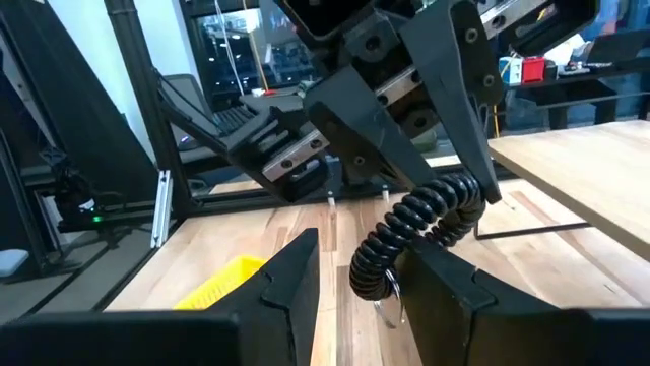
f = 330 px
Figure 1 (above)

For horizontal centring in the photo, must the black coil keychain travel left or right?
Left.
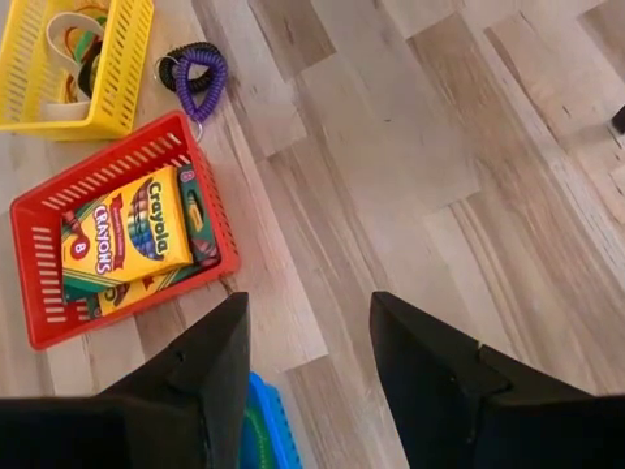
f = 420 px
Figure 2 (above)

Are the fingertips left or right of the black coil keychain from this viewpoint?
Right.
